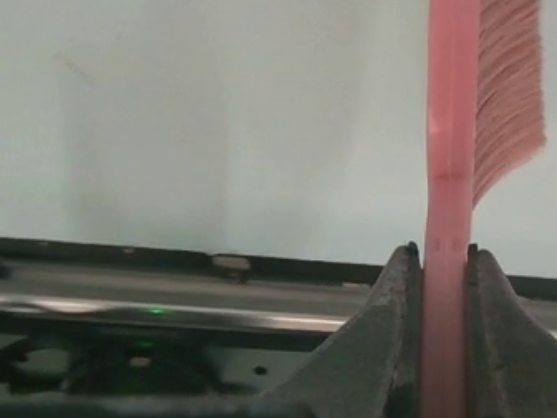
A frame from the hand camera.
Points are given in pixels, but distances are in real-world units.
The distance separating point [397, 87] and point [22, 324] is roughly 19.3 cm.
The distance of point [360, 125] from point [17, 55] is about 11.7 cm.
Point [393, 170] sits 27.5 cm from the camera.
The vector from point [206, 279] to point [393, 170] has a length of 10.2 cm.
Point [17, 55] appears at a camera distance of 26.3 cm.
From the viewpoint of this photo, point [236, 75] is 25.7 cm away.
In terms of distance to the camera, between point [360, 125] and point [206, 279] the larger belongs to point [206, 279].
